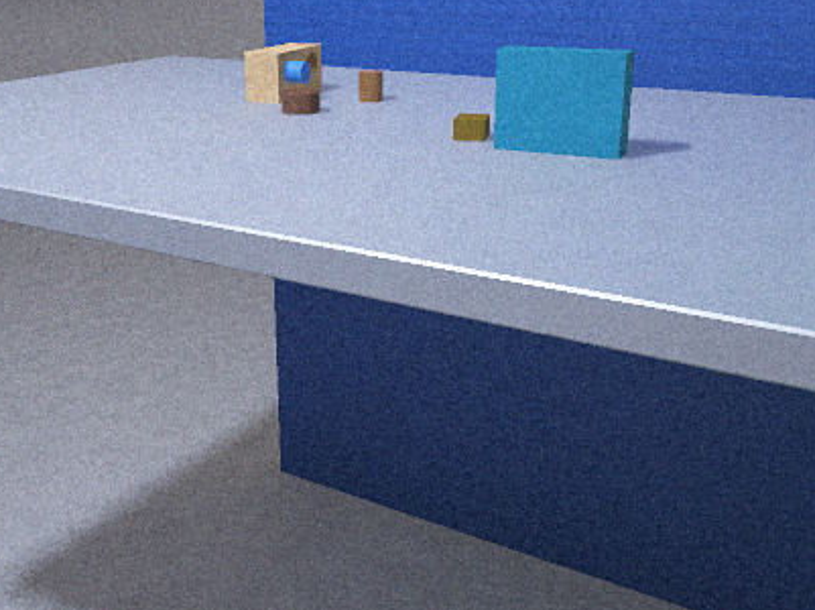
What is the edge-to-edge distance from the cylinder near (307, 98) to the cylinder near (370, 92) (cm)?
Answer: 6.8cm.
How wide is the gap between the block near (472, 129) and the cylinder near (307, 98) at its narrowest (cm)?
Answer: 18.2cm.
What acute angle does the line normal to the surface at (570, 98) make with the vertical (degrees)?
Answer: 90°.
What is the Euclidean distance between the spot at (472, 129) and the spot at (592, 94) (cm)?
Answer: 12.1cm.
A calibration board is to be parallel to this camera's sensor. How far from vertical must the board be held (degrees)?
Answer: 21°.
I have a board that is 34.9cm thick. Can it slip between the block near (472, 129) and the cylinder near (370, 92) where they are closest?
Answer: Nope.
